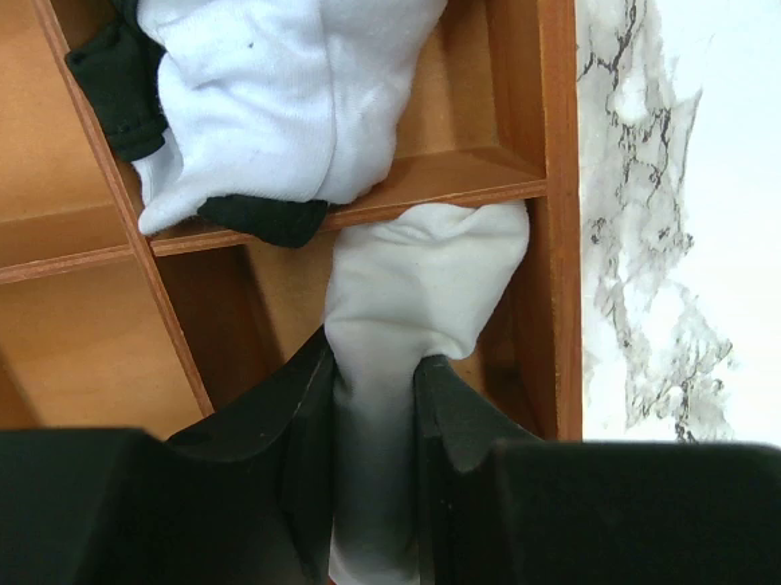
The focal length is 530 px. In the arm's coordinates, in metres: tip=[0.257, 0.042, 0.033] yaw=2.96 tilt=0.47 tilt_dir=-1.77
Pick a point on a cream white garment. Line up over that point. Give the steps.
Cream white garment: at (419, 279)
Where the gripper would land: (375, 346)
Error right in the image: about 0.011 m
Error up in the image: about 0.033 m
Image right, in the arm's axes = (cos(yaw), sin(yaw)) = (cos(2.96), sin(2.96)) = (-0.984, 0.181)
Image up, in the arm's axes = (-sin(yaw), cos(yaw)) = (-0.181, -0.984)
Move = error right * image right + error up * image up = 0.011 * (-0.984, 0.181) + 0.033 * (-0.181, -0.984) = (-0.017, -0.030) m
Target = tip + move = (0.257, 0.042) + (-0.017, -0.030) = (0.240, 0.012) m
Length of the move = sqrt((-0.017)^2 + (-0.030)^2) = 0.034 m
Already lined up (within 0.02 m)? 0.034 >= 0.02, so no
